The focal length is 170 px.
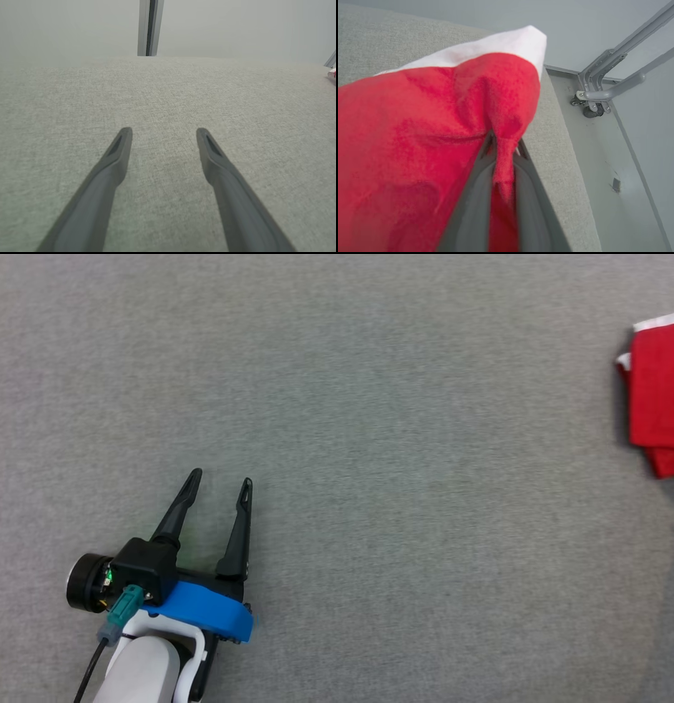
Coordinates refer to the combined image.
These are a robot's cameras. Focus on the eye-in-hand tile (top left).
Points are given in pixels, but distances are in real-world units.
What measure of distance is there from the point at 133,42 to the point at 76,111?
1.484ft

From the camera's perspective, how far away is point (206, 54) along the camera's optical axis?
2.098ft

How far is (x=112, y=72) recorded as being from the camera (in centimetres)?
20.7

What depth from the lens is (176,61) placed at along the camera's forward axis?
0.850 ft

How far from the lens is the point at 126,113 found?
0.151 meters

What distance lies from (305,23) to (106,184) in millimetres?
975

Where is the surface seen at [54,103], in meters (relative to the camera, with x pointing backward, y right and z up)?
(-0.150, -0.099, 0.020)

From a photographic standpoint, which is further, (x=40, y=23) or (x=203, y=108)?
(x=40, y=23)

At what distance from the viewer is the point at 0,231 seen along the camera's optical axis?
0.080 meters

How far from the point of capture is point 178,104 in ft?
0.561

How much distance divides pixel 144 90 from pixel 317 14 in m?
0.924

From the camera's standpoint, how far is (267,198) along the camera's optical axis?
112 millimetres

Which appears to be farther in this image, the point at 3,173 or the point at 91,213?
the point at 3,173

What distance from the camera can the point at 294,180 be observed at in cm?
12.4

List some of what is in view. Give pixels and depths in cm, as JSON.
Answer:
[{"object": "grey post", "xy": [149, 28], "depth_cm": 52.5}]

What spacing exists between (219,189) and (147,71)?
18.2 centimetres

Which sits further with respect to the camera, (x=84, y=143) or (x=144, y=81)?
(x=144, y=81)

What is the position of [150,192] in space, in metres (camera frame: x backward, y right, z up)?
(-0.104, -0.010, -0.040)
